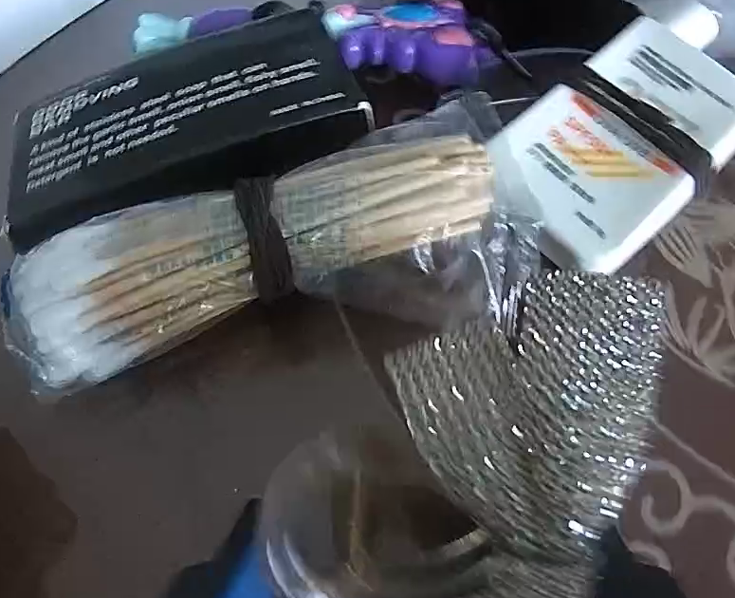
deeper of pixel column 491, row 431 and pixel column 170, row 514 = pixel column 170, row 514
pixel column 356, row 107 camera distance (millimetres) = 141
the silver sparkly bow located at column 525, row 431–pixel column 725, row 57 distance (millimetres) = 221
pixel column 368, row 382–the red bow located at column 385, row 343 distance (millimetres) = No red bow visible
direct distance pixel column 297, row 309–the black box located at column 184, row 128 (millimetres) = 56
